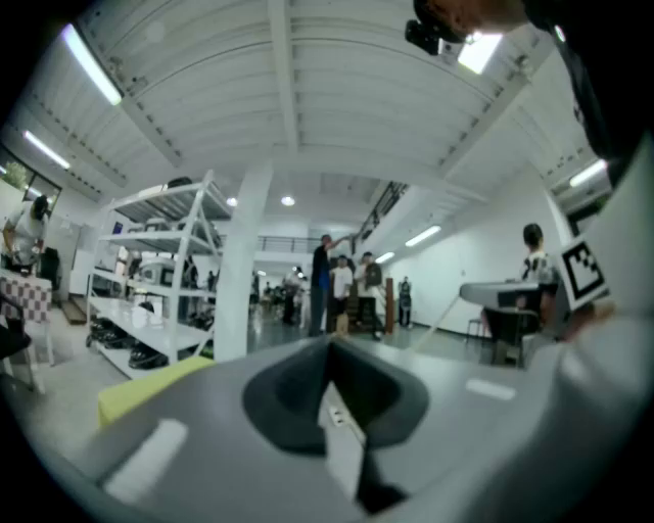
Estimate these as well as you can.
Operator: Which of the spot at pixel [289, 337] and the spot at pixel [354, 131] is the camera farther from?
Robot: The spot at pixel [289, 337].
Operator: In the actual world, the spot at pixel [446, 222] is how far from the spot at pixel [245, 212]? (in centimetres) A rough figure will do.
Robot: 441 centimeters.
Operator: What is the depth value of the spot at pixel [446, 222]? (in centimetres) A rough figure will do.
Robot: 339 centimeters.
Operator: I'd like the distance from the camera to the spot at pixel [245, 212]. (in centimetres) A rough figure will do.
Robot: 139 centimeters.
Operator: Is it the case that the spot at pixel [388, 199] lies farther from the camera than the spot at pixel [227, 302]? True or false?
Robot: True.
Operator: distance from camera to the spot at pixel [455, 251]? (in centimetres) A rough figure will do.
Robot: 310 centimeters.
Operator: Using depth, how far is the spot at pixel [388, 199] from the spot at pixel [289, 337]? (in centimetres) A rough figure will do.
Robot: 433 centimeters.
